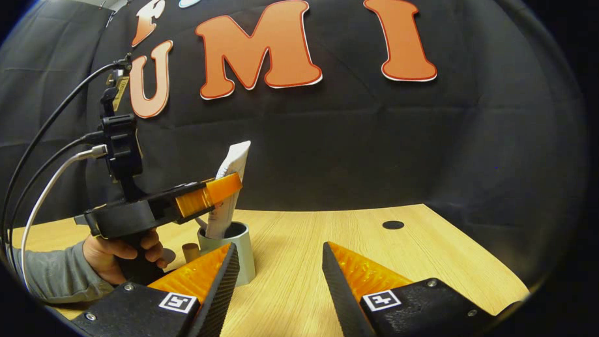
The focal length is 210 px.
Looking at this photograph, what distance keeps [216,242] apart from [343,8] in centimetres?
57.7

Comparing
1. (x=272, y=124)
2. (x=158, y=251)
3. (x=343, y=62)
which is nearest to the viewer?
(x=158, y=251)

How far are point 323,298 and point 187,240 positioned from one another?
296mm

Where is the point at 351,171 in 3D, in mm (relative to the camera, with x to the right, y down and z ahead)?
(125, 10, 487)

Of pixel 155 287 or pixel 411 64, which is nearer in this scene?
pixel 155 287

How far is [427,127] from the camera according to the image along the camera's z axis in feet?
1.349

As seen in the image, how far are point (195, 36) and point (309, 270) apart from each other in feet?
2.166

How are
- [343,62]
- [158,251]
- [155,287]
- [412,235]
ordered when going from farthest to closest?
1. [343,62]
2. [412,235]
3. [158,251]
4. [155,287]

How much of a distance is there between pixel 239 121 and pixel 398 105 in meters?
0.378

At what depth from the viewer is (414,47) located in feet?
1.141

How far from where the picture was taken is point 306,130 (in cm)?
46.9

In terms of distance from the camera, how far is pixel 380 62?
38.1cm

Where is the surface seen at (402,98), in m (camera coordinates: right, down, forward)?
(0.235, -0.172, 0.402)

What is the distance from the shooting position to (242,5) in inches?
14.48

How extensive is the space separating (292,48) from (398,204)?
0.497m

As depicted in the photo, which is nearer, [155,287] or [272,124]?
[155,287]

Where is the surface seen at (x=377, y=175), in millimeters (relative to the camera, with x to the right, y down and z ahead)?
(188, 19, 477)

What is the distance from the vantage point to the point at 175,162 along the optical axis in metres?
0.561

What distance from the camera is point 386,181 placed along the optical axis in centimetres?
47.9

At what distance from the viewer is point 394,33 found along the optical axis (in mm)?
345

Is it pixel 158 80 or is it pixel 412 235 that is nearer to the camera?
pixel 412 235

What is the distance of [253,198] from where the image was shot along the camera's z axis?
0.555m

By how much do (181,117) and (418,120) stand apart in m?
0.613
